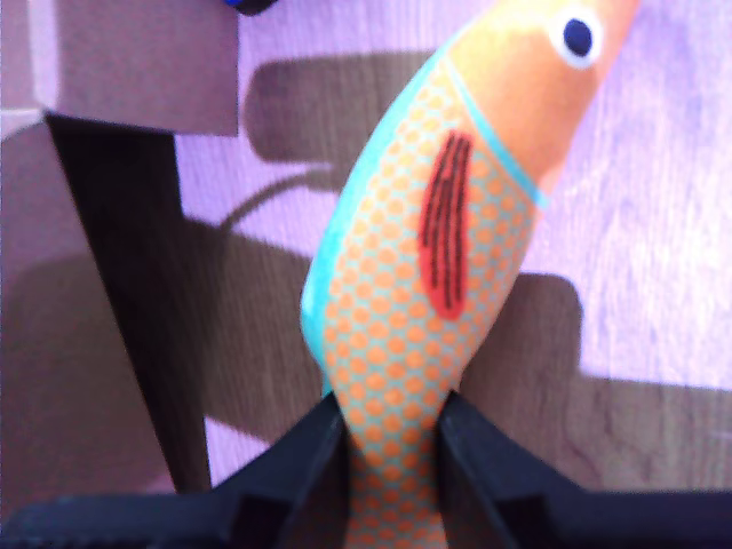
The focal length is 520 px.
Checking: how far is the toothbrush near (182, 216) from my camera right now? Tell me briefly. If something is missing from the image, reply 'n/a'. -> n/a
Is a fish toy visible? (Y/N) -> Y
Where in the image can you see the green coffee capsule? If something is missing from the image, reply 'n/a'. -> n/a
